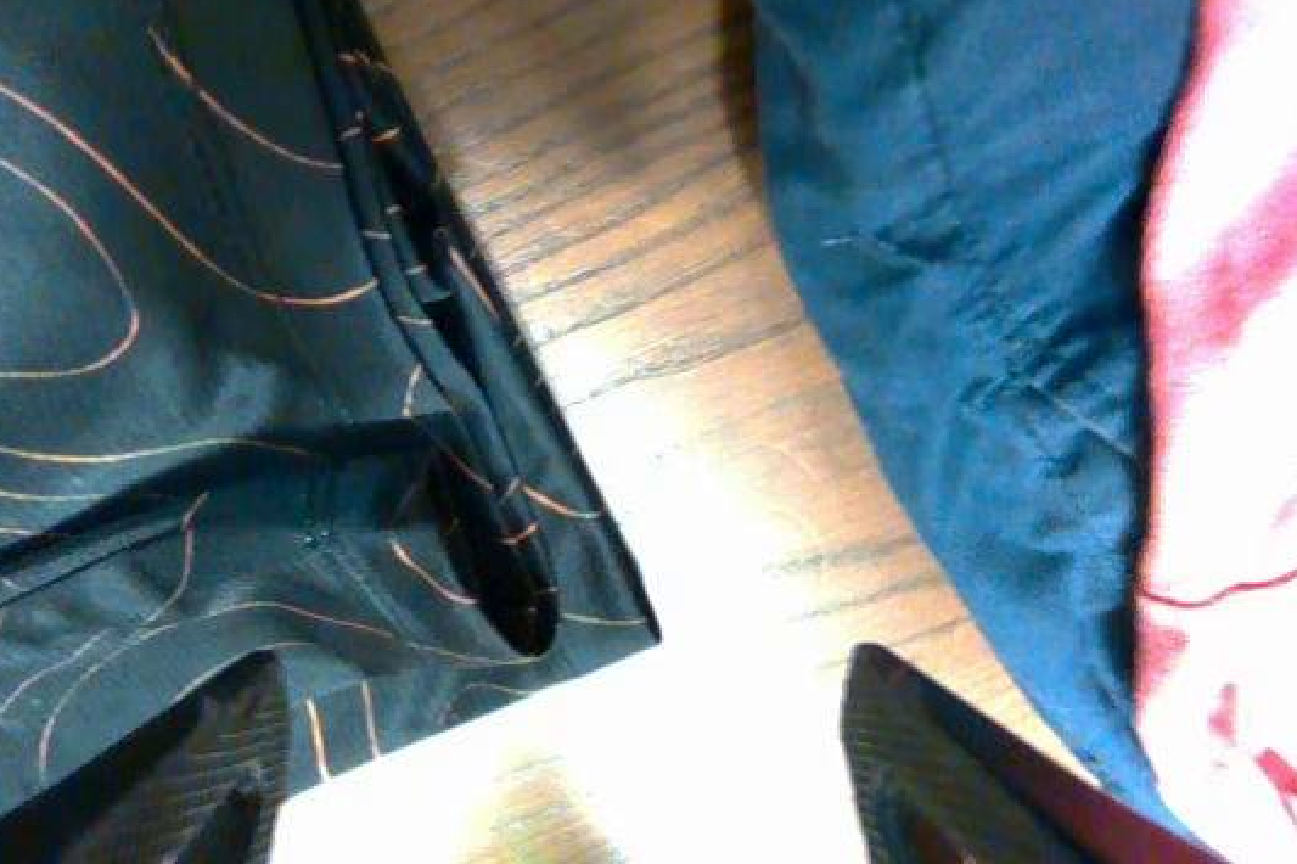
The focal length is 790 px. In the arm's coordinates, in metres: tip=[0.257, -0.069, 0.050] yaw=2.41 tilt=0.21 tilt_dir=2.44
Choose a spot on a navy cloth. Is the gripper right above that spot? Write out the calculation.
Navy cloth: at (969, 105)
Going straight down, the gripper lands at: (493, 473)
Error right in the picture: about 0.057 m
Error up in the picture: about 0.066 m
Picture right, in the arm's axes = (cos(yaw), sin(yaw)) = (cos(2.41), sin(2.41)) = (-0.744, 0.668)
Picture up, in the arm's axes = (-sin(yaw), cos(yaw)) = (-0.668, -0.744)
Move = error right * picture right + error up * picture up = 0.057 * (-0.744, 0.668) + 0.066 * (-0.668, -0.744) = (-0.086, -0.011) m
Goal = tip + move = (0.257, -0.069) + (-0.086, -0.011) = (0.171, -0.080) m
Distance to move = sqrt((-0.086)^2 + (-0.011)^2) = 0.087 m
Lined up (within 0.02 m)? 0.087 >= 0.02, so no
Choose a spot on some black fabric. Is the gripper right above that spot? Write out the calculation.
Black fabric: at (181, 446)
Going straight down, the gripper lands at: (493, 473)
Error right in the picture: about -0.056 m
Error up in the picture: about 0.008 m
Picture right, in the arm's axes = (cos(yaw), sin(yaw)) = (cos(2.41), sin(2.41)) = (-0.744, 0.668)
Picture up, in the arm's axes = (-sin(yaw), cos(yaw)) = (-0.668, -0.744)
Move = error right * picture right + error up * picture up = -0.056 * (-0.744, 0.668) + 0.008 * (-0.668, -0.744) = (0.036, -0.043) m
Goal = tip + move = (0.257, -0.069) + (0.036, -0.043) = (0.293, -0.112) m
Distance to move = sqrt(0.036^2 + (-0.043)^2) = 0.056 m
Lined up (within 0.02 m)? 0.056 >= 0.02, so no
